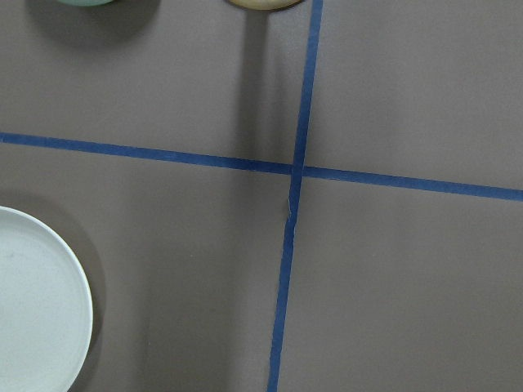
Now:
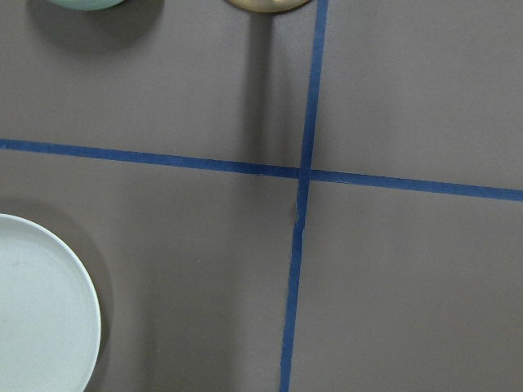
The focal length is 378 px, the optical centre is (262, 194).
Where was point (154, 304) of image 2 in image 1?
[146, 297]
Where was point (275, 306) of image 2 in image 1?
[266, 301]
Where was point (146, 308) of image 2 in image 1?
[138, 301]
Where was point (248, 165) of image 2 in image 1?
[242, 161]
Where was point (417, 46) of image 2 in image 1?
[411, 44]
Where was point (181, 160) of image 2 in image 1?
[175, 155]
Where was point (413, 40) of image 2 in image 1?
[407, 38]
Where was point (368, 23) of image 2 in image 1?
[363, 21]
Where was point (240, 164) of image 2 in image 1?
[234, 160]
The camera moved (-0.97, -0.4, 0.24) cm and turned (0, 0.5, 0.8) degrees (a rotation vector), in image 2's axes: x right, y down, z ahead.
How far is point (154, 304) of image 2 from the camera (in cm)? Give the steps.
In image 1: (146, 297)
Lens distortion: small
Corrected for the turn = (146, 297) rotated by (0, -0.5, -0.8) degrees = (144, 299)
Shift in x = 144 - 154 = -10 px
Pixels from centre = 144 - 262 = -118 px
Depth = (focal length · move right - pixels from centre · move ahead) / shift = (378 · (-0.97) - (-118) · 0.24) / (-10) = (-366.66 - (-28.32)) / (-10) = -338.34 / (-10) = 33.8 cm
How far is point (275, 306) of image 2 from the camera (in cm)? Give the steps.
In image 1: (266, 301)
Lens distortion: small
Corrected for the turn = (266, 301) rotated by (0, -0.5, -0.8) degrees = (264, 301)
Shift in x = 264 - 275 = -11 px
Pixels from centre = 264 - 262 = 2 px
Depth = (focal length · move right - pixels from centre · move ahead) / shift = (378 · (-0.97) - 2 · 0.24) / (-11) = (-366.66 - 0.48) / (-11) = -367.14 / (-11) = 33.4 cm
